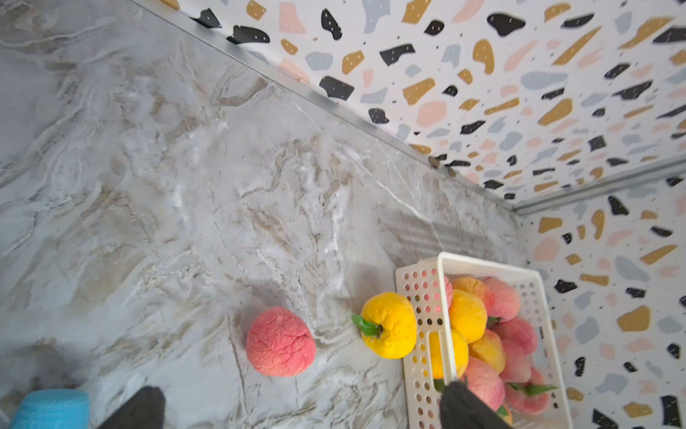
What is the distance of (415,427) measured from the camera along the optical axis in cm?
39.6

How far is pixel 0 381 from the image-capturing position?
0.17 meters

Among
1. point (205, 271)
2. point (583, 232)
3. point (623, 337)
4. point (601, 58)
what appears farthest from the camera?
point (583, 232)

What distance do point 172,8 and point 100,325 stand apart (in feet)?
1.10

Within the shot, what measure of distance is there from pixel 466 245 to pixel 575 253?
14.31 inches

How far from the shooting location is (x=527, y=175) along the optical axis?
762mm

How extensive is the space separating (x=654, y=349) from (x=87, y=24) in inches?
41.07

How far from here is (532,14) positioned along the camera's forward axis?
0.40 metres

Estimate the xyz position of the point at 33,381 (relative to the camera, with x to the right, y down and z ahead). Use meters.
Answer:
(-0.217, 0.109, 0.180)

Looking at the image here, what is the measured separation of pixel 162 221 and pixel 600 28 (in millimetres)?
551

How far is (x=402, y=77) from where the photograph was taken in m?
0.47

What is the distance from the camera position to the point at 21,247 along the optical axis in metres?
0.19

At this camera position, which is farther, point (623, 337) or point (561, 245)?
point (561, 245)

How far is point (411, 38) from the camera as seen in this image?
41.4 centimetres

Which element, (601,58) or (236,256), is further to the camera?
(601,58)

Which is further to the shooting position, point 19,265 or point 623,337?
point 623,337

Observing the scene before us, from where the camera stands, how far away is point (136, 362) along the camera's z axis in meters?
0.22

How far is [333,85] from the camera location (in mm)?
475

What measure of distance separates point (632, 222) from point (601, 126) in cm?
27.7

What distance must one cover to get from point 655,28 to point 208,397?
64.1 centimetres

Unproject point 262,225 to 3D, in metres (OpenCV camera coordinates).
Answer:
(-0.093, 0.012, 0.333)

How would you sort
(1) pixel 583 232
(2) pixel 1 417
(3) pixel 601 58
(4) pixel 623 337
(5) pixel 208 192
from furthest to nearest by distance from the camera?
(1) pixel 583 232 > (4) pixel 623 337 > (3) pixel 601 58 > (5) pixel 208 192 > (2) pixel 1 417

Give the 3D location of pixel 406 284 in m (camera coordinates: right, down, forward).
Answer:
(0.086, 0.095, 0.444)
